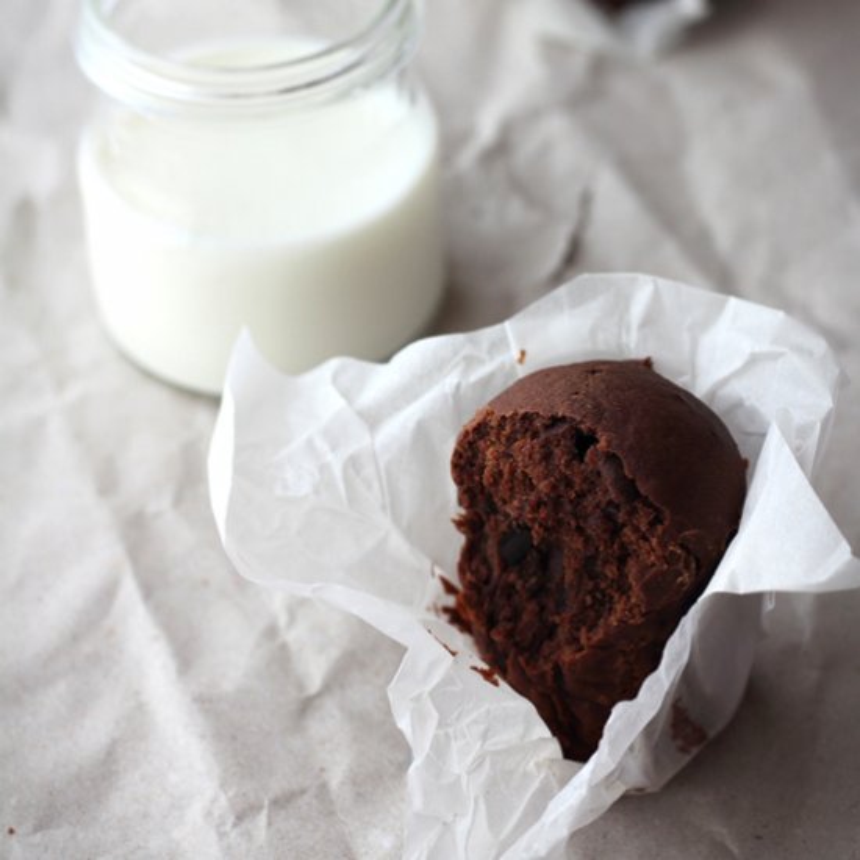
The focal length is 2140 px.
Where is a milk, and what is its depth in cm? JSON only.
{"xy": [263, 232], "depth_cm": 42.5}
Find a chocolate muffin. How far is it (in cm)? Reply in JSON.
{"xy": [588, 533], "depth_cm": 35.6}
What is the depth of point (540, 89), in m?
0.53
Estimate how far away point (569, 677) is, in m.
0.36
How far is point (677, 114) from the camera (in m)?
0.52
